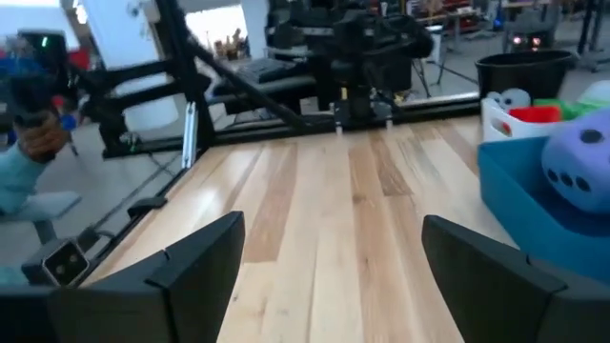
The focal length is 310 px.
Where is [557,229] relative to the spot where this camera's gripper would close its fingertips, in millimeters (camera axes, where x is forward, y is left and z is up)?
(126, -181, -24)

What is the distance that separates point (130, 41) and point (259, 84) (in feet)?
9.18

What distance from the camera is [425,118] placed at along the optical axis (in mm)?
668

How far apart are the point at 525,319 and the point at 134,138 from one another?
0.85m

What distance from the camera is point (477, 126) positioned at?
1.983 feet

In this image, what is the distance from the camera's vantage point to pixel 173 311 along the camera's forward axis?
0.06 meters

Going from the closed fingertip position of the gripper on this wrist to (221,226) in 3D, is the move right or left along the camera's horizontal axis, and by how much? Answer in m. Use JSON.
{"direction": "left", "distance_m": 0.035}

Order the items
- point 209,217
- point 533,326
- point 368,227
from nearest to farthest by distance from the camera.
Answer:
point 533,326
point 368,227
point 209,217

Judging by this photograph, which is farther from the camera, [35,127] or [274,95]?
[274,95]

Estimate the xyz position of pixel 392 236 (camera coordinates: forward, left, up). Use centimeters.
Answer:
(35.1, -9.7, -7.2)

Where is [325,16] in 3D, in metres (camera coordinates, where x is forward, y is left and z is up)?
(0.510, -0.032, 0.257)

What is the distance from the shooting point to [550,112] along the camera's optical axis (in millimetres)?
430

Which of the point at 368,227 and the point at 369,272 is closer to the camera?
the point at 369,272

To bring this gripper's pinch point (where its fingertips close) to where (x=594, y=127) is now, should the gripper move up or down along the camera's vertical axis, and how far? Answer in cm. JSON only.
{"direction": "up", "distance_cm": 6.2}

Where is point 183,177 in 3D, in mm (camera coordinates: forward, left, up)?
(590, 232, -9)

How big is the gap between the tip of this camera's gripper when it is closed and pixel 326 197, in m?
0.34

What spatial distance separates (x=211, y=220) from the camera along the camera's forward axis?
440mm

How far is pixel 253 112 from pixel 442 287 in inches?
34.06

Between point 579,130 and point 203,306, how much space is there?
0.38 m

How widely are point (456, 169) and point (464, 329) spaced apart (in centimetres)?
42.6

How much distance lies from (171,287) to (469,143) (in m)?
0.57

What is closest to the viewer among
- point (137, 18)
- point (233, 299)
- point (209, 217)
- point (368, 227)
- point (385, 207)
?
point (233, 299)

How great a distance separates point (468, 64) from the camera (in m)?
4.13

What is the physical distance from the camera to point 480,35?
172.78 inches

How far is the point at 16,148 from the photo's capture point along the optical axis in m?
0.55

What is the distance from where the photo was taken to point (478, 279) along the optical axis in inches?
3.07

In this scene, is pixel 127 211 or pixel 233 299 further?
pixel 127 211
